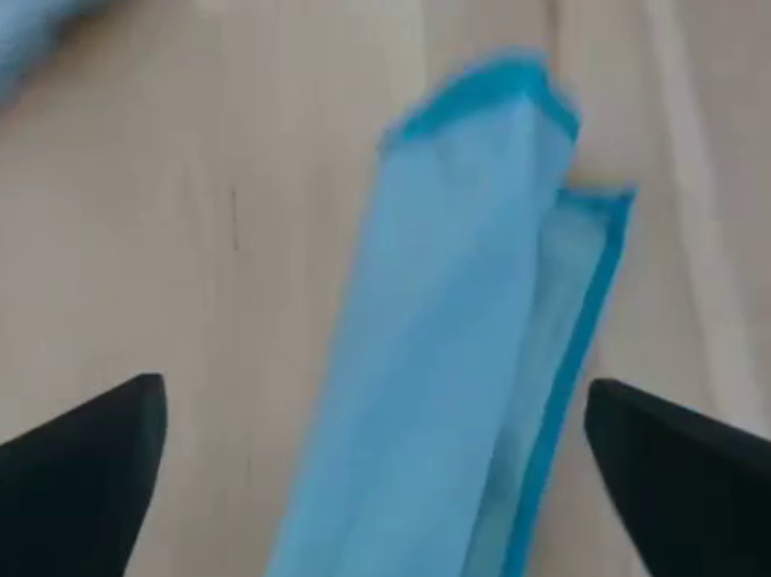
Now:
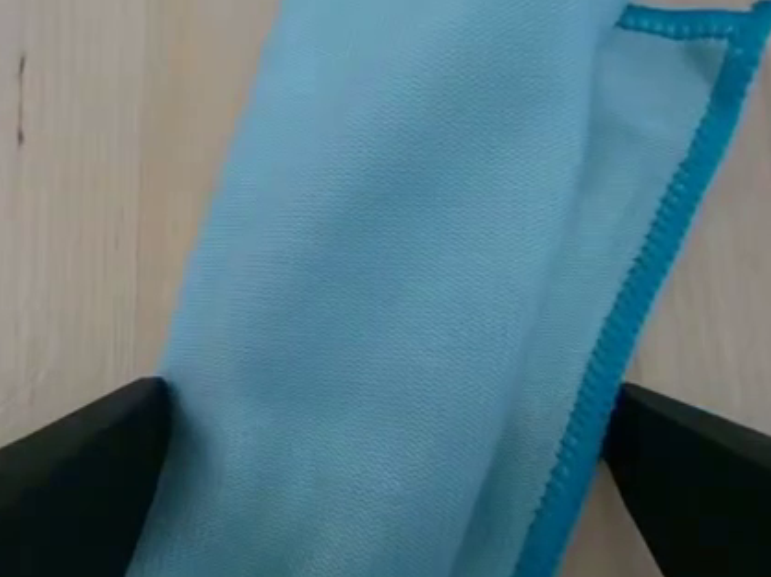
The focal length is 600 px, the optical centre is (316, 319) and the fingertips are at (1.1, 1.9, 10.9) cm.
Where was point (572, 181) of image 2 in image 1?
[529, 306]
